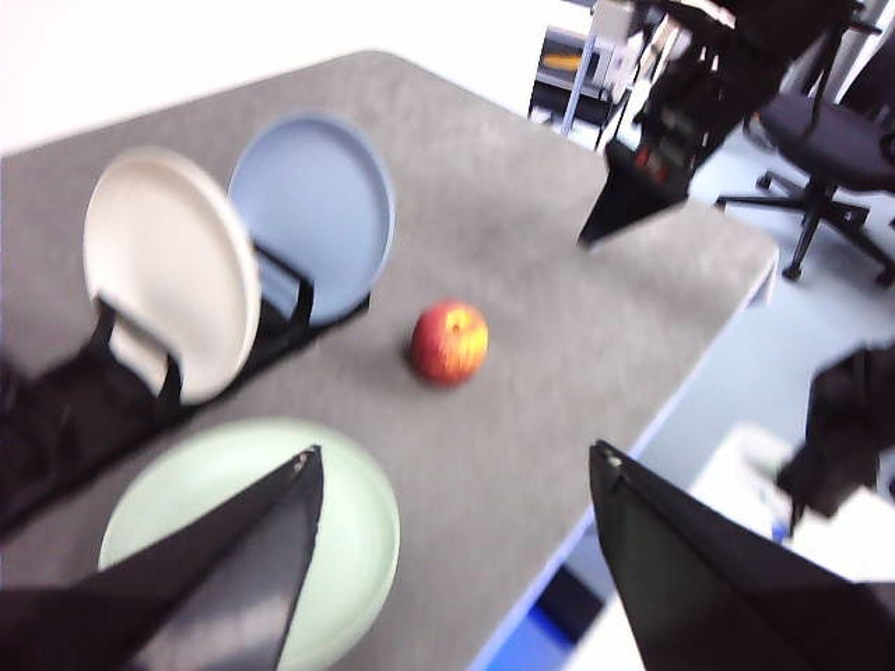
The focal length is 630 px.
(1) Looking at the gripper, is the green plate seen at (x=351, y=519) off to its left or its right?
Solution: For the green plate seen at (x=351, y=519), it's left.
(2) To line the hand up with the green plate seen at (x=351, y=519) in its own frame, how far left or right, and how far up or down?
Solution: You'd move 8.1 centimeters to the left and 23.0 centimeters down.
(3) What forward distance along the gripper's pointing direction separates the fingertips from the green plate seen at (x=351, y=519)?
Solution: 29.2 centimeters or so.
